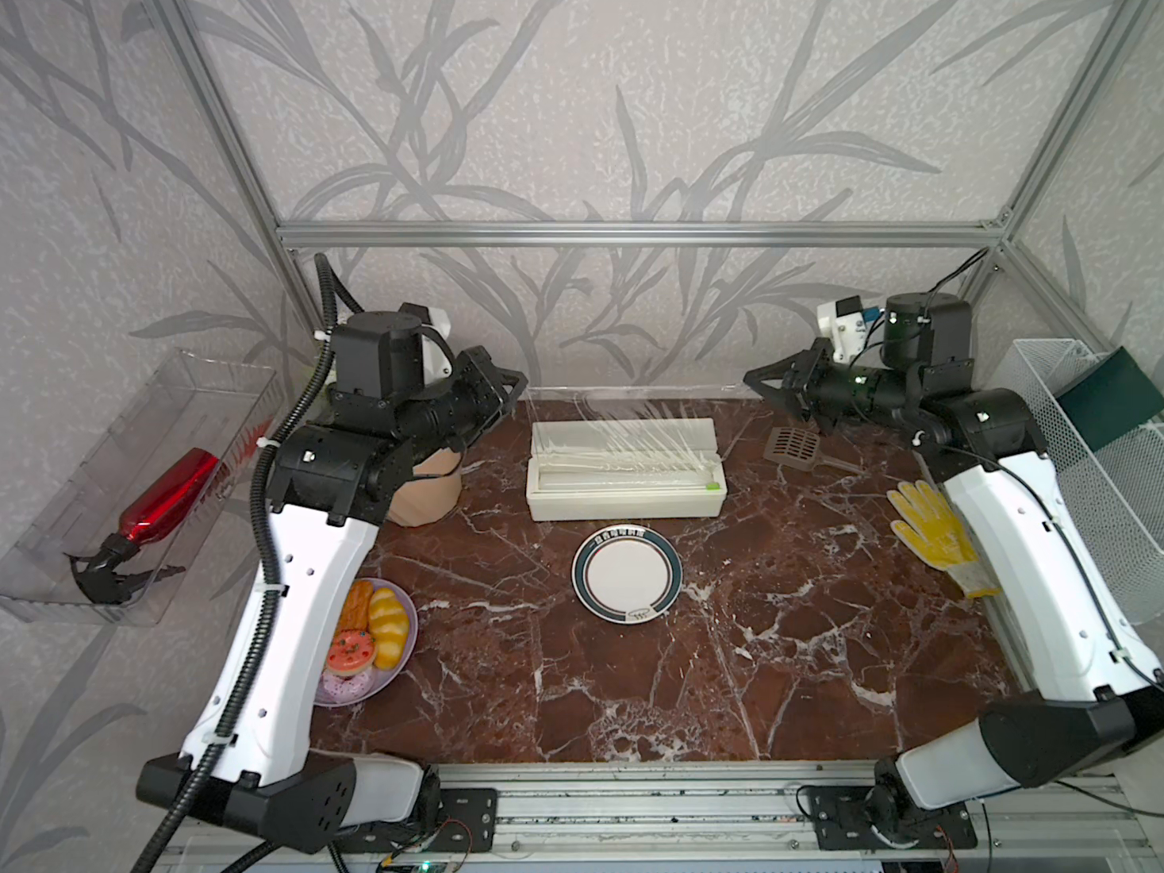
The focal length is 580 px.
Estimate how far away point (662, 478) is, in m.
1.017
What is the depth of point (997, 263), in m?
0.968
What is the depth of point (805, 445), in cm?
113.1
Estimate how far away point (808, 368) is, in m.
0.582
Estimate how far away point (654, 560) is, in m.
0.990
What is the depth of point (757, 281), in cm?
106.3
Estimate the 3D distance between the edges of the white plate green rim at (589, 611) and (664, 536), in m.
0.179
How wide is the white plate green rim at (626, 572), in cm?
17.9
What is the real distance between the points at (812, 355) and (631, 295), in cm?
56.2
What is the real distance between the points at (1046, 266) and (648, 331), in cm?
64.7
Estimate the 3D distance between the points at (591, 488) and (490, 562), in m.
0.214
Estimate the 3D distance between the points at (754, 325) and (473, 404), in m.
0.737
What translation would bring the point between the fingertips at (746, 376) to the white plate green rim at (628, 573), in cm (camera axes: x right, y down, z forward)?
-12.8, 28.9, 29.4
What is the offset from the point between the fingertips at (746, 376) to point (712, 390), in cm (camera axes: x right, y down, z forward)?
-4.2, 1.7, -1.2
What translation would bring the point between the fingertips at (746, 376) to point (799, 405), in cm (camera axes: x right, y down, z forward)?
3.7, 4.0, -7.7
